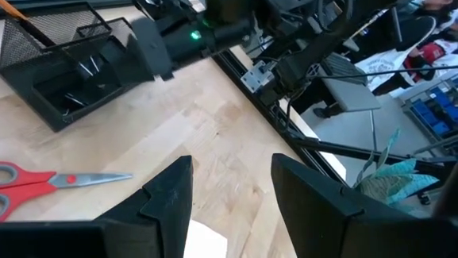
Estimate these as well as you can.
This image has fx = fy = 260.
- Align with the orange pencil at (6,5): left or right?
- To line up with the orange pencil at (6,5), the gripper must shift left.
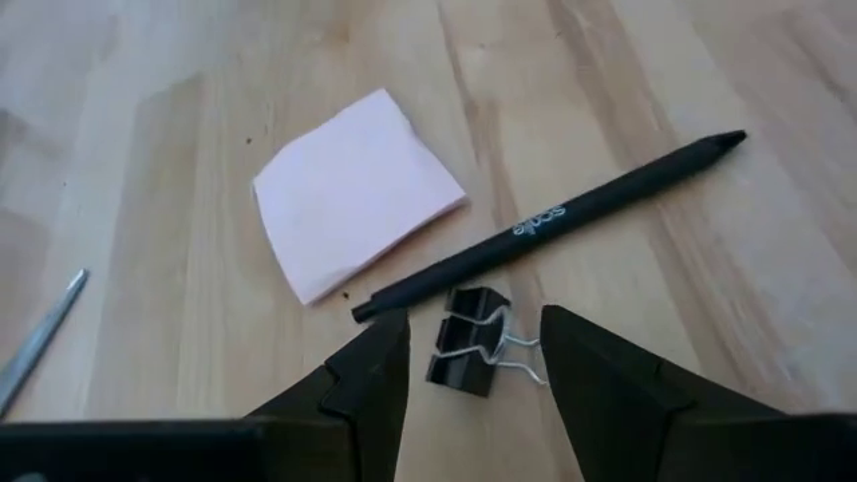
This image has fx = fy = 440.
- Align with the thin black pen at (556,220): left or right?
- To line up with the thin black pen at (556,220), the gripper must shift right.
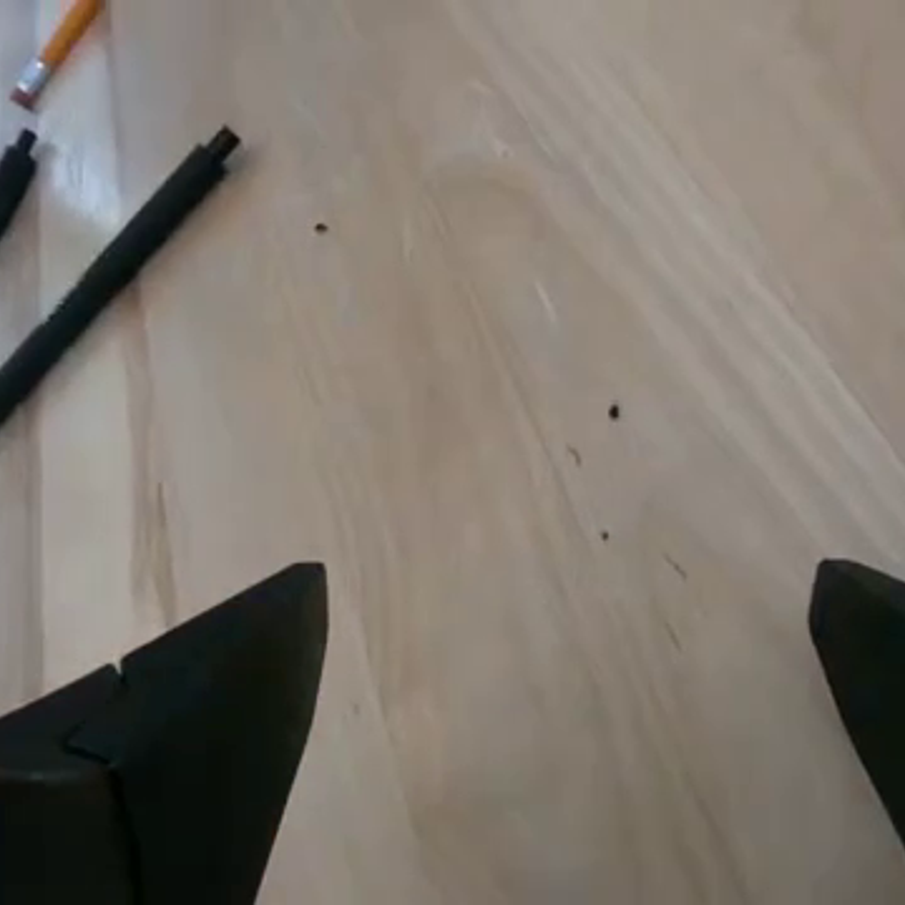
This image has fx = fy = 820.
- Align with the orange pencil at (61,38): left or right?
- To line up with the orange pencil at (61,38), the gripper must shift left.
